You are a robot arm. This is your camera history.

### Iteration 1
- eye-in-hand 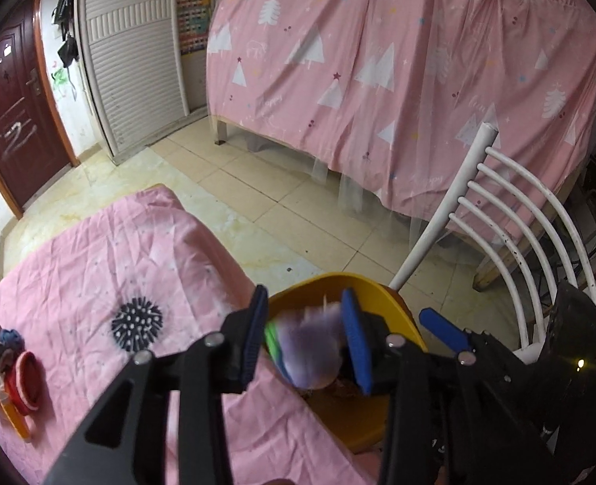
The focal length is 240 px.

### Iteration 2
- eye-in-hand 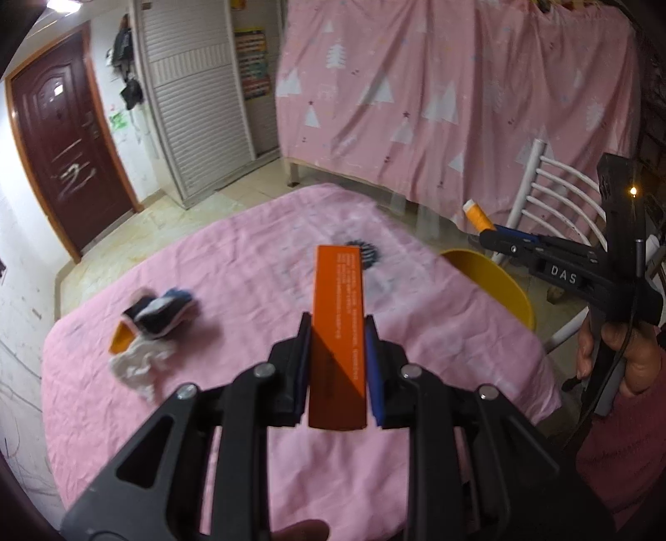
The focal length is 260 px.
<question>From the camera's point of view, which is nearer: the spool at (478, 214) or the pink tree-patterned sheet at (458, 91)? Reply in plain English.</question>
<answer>Looks like the spool.</answer>
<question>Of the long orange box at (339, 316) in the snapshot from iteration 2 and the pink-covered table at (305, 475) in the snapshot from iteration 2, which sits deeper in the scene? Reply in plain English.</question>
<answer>The pink-covered table is farther.</answer>
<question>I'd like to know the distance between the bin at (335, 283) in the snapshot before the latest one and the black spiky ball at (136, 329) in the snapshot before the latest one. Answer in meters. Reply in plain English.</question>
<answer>0.259 meters</answer>
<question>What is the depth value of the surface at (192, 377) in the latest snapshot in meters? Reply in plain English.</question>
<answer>Roughly 0.188 meters.</answer>
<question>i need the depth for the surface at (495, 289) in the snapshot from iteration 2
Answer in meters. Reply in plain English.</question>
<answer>It's about 0.424 meters away.</answer>
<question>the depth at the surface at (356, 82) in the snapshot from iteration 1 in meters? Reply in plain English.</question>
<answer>That's 0.880 meters.</answer>
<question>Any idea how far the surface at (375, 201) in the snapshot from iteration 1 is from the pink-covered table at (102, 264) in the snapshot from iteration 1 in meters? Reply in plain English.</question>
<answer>Looks like 1.162 meters.</answer>
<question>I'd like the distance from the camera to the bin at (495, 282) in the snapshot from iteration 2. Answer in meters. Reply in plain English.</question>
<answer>The camera is 0.419 meters from the bin at (495, 282) in the snapshot from iteration 2.</answer>
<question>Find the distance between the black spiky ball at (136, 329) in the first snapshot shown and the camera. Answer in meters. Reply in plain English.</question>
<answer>It's roughly 0.158 meters from the lens.</answer>
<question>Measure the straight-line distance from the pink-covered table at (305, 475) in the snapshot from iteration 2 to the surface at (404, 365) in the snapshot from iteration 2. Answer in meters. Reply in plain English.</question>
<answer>approx 0.132 meters</answer>
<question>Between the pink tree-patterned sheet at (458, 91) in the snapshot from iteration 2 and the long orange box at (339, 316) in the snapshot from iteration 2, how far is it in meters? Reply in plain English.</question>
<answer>approx 1.244 meters</answer>
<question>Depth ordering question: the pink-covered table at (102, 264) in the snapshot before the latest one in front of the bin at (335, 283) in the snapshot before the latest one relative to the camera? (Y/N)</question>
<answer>Y</answer>
